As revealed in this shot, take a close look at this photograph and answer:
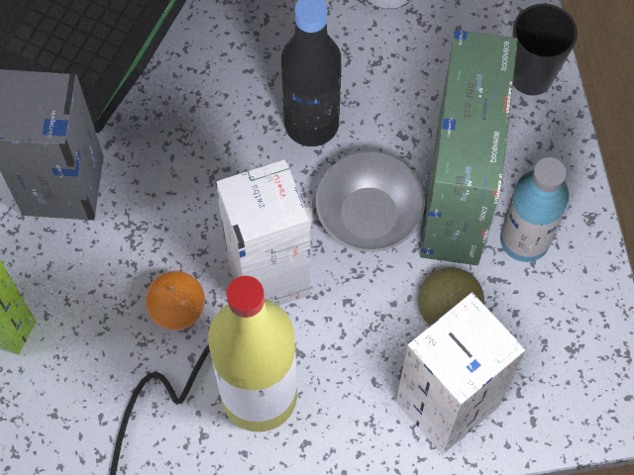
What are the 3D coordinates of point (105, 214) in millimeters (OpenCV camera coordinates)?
(-223, -25, 1464)

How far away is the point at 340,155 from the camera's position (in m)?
1.49

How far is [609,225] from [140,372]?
513 millimetres

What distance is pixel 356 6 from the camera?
1.56 m

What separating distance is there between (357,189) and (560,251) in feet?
0.73

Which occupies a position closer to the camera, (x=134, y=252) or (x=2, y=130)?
(x=2, y=130)

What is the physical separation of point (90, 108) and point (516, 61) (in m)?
0.46

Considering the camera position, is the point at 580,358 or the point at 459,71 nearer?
the point at 459,71

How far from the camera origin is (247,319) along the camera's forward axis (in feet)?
3.70

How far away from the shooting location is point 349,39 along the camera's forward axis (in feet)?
5.07

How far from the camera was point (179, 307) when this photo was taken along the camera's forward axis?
4.496ft

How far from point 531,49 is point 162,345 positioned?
514 millimetres

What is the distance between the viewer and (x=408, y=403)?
1.34m

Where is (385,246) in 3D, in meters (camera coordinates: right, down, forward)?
(0.071, 0.010, 1.422)

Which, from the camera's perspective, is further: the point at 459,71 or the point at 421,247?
the point at 421,247

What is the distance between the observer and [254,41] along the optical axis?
1.54 meters

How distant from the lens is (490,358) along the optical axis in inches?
47.46
